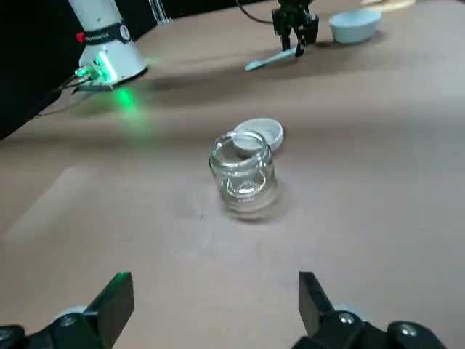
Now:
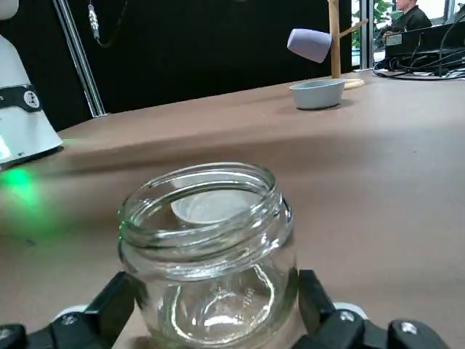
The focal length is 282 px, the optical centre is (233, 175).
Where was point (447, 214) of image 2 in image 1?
[365, 156]
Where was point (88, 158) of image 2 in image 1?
[170, 83]
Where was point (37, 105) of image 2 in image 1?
[128, 37]
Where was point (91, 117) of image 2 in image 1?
[155, 23]
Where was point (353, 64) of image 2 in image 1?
out of view
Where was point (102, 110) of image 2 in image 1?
[164, 15]
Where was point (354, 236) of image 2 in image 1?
[315, 162]
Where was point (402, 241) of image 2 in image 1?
[335, 167]
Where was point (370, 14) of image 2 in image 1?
out of view
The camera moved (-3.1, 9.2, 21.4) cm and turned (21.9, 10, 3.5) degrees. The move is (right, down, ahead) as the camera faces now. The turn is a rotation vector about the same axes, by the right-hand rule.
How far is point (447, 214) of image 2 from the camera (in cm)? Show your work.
Match in image 1: (365, 156)
Lens distortion: small
Corrected for the turn = (365, 156) rotated by (-21.9, -10, -3.5) degrees = (315, 258)
Disparity in x = 315 - 447 = -132 px
Pixels from centre = 315 - 233 = 82 px
Depth = (focal length · move right - pixels from centre · move ahead) / disparity = (282 · (-3.1) - 82 · 21.4) / (-132) = (-874.2 - 1754.8) / (-132) = -2629 / (-132) = 19.9 cm
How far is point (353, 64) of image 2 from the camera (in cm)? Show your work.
Match in image 1: out of view, so can't triangulate
Depth ≈ 118.5 cm
